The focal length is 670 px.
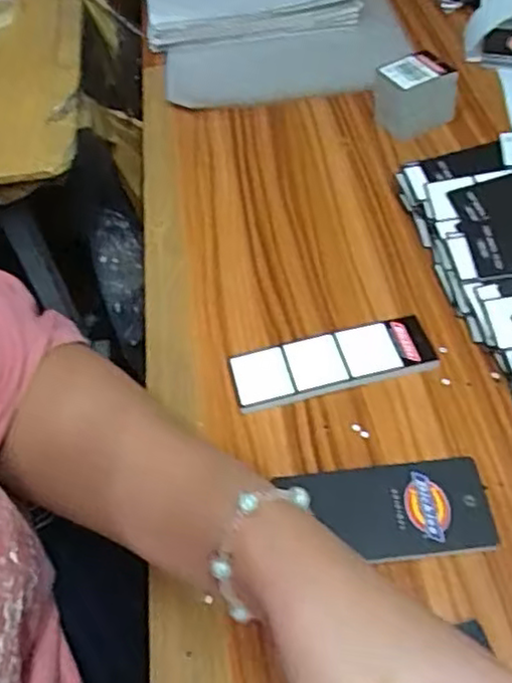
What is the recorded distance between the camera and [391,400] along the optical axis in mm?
387

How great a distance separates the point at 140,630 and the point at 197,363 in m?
0.168

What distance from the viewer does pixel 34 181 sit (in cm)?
56.4

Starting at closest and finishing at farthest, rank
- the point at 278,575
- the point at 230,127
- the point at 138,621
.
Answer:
1. the point at 278,575
2. the point at 138,621
3. the point at 230,127

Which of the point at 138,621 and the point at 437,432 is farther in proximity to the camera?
the point at 138,621

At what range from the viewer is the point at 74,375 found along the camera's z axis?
1.097 ft

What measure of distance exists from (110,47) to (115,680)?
2.288 feet

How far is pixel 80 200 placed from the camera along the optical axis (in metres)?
0.709

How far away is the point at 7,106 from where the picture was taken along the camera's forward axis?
2.051 ft

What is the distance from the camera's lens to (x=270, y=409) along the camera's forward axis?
390 mm

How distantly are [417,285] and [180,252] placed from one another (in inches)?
6.67

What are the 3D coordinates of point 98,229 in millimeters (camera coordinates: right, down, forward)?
(-173, -122, 730)

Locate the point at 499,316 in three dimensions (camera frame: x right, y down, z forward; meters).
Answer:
(0.142, -0.015, 0.391)

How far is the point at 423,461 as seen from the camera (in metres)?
0.361

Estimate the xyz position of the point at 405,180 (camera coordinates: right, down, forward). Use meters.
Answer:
(0.108, -0.116, 0.478)

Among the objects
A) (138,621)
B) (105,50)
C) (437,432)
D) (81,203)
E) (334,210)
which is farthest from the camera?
(105,50)

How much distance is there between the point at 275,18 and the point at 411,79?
0.207 m

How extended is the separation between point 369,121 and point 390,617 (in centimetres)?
43.4

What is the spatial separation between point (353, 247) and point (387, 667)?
12.45 inches

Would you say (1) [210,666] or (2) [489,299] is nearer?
(1) [210,666]

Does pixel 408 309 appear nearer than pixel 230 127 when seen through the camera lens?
Yes

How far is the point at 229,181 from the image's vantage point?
20.72 inches

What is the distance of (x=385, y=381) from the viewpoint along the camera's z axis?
0.394m
